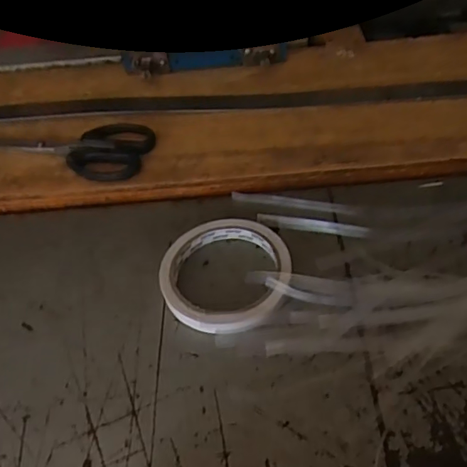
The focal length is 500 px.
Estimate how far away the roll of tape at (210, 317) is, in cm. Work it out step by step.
Edge pixels: (158, 274), (291, 274)
Real size ~ 9.8 cm
Size in pixels = 291 - 158 = 133 px
Depth = focal length * real size / size in pixels = 500 * 9.8 / 133 = 36.8 cm
